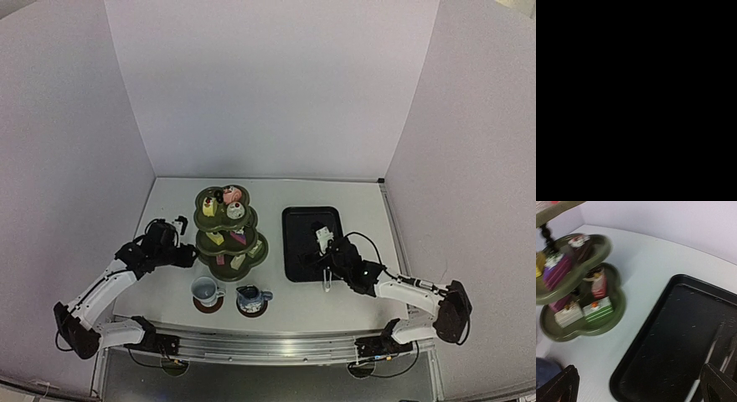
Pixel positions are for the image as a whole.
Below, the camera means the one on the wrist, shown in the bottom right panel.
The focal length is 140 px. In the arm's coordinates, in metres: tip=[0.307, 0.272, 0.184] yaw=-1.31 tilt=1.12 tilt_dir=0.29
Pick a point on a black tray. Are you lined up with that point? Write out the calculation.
Black tray: pixel (693, 322)
Where the gripper would land if lowered straight down: (647, 388)
Error right in the image ≈ 0.115 m
Error up in the image ≈ 0.139 m
Image right, in the arm's axes = (cos(yaw), sin(yaw)) = (cos(-1.31), sin(-1.31)) = (0.258, -0.966)
Image up, in the arm's axes = (-sin(yaw), cos(yaw)) = (0.966, 0.258)
Move = error right · image right + error up · image up = 0.115 · (0.258, -0.966) + 0.139 · (0.966, 0.258) = (0.164, -0.075) m
Target = tip + move = (0.307, 0.272) + (0.164, -0.075) = (0.471, 0.197) m
Distance to move = √(0.164² + (-0.075)²) = 0.180 m
Lined up (within 0.02 m)? 0.180 ≥ 0.02, so no
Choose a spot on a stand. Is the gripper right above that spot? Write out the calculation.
Stand: pixel (573, 285)
Where the gripper would land if lowered straight down: (647, 388)
Error right in the image ≈ -0.108 m
Error up in the image ≈ 0.138 m
Image right, in the arm's axes = (cos(yaw), sin(yaw)) = (cos(-1.31), sin(-1.31)) = (0.258, -0.966)
Image up, in the arm's axes = (-sin(yaw), cos(yaw)) = (0.966, 0.258)
Move = error right · image right + error up · image up = -0.108 · (0.258, -0.966) + 0.138 · (0.966, 0.258) = (0.105, 0.140) m
Target = tip + move = (0.307, 0.272) + (0.105, 0.140) = (0.412, 0.412) m
Distance to move = √(0.105² + 0.140²) = 0.175 m
Lined up (within 0.02 m)? 0.175 ≥ 0.02, so no
